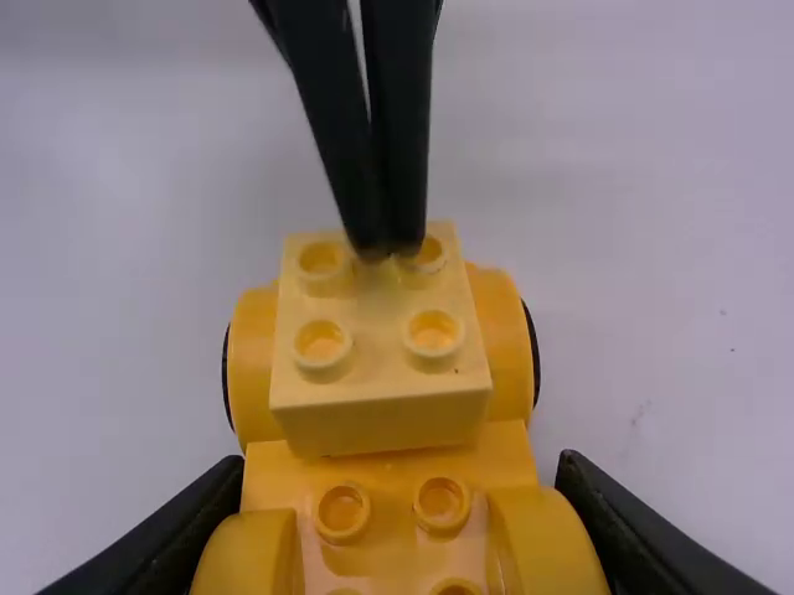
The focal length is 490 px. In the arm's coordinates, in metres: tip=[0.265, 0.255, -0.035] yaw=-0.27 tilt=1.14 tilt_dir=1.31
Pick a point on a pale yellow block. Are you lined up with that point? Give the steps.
Pale yellow block: pixel (380, 366)
Going straight down, the gripper lands at: (402, 481)
Offset right in the image ≈ -0.003 m
Offset up in the image ≈ 0.006 m
Image right, in the arm's axes = (cos(yaw), sin(yaw)) = (cos(-0.27), sin(-0.27)) = (0.964, -0.267)
Image up, in the arm's axes = (-sin(yaw), cos(yaw)) = (0.267, 0.964)
Move = offset right × image right + offset up × image up = -0.003 × (0.964, -0.267) + 0.006 × (0.267, 0.964) = (-0.001, 0.007) m
New position = tip + move = (0.265, 0.255) + (-0.001, 0.007) = (0.264, 0.262) m
Distance to move = √((-0.001)² + 0.007²) = 0.007 m
Lined up (within 0.02 m)? 0.007 < 0.02, so yes
